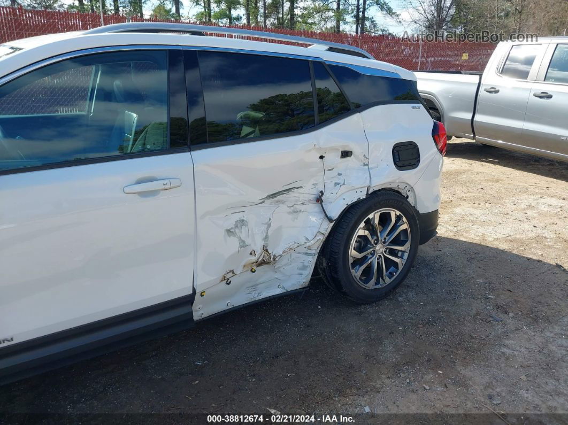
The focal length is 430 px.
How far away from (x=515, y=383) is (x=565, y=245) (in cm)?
253

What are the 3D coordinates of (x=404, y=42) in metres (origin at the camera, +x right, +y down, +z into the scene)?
(4.92, -6.96, 17.73)

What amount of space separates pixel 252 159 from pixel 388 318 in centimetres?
161

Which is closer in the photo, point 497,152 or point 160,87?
point 160,87

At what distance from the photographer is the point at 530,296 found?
3561mm

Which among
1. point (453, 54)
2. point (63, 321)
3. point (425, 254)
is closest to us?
point (63, 321)

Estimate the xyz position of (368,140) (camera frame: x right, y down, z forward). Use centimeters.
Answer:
(59, -50, 304)

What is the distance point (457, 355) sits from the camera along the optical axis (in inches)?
112

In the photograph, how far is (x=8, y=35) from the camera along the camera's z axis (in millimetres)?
9328

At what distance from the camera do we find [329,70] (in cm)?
297

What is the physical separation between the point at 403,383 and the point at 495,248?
94.7 inches

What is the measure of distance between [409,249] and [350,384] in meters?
1.27

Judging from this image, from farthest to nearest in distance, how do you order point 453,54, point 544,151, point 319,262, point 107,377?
point 453,54 → point 544,151 → point 319,262 → point 107,377

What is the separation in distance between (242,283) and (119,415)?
3.16 feet

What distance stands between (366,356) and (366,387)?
29 centimetres

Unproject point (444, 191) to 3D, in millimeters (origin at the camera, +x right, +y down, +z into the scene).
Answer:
(2259, -293, 6090)

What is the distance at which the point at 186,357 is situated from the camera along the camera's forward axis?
2771 mm

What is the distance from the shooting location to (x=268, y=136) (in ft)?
8.70

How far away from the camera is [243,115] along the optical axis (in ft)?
8.43

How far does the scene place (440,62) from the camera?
19062mm

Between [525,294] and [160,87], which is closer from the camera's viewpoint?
[160,87]

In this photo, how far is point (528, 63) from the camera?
6.76 meters

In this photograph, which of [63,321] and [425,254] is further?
[425,254]
